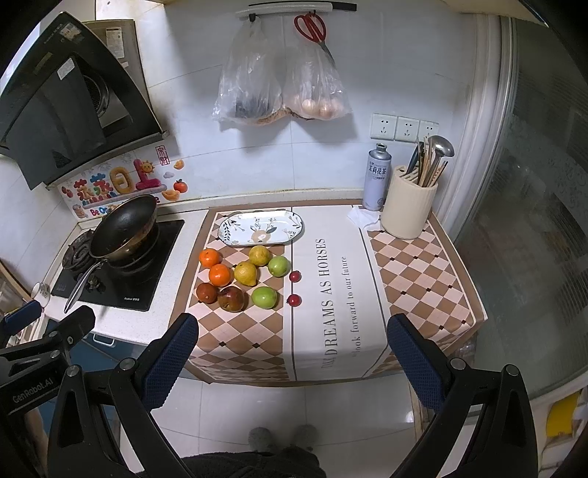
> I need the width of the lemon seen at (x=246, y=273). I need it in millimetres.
61
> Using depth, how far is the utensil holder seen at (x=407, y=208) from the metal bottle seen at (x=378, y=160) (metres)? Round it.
0.18
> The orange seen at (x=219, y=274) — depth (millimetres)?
588
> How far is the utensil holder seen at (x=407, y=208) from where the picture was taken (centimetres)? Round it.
61
